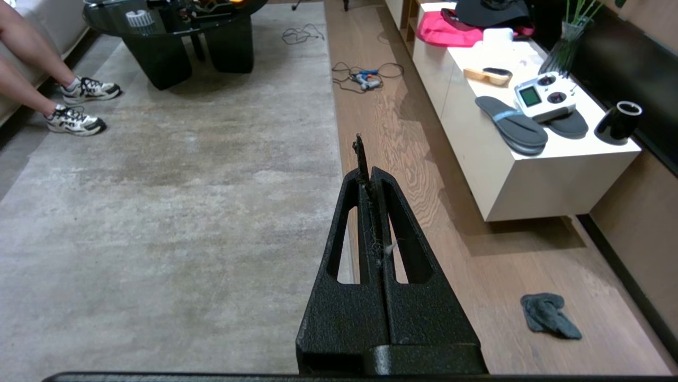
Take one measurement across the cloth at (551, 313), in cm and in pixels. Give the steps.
Actual size ~ 11.8 cm
Edge pixels: (548, 332), (556, 294)
Size in the image = sqrt((556 - 548)**2 + (332 - 294)**2) = 39 px
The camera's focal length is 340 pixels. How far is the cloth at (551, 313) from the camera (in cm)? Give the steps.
Distance from the camera = focal length * actual size / size in the image = 340 * 11.8 / 39 = 102.9 cm
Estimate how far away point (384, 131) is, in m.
1.661
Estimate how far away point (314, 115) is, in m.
1.745
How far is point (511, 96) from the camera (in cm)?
112.2
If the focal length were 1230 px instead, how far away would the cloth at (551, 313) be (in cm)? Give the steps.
Distance from the camera = focal length * actual size / size in the image = 1230 * 11.8 / 39 = 372.2 cm
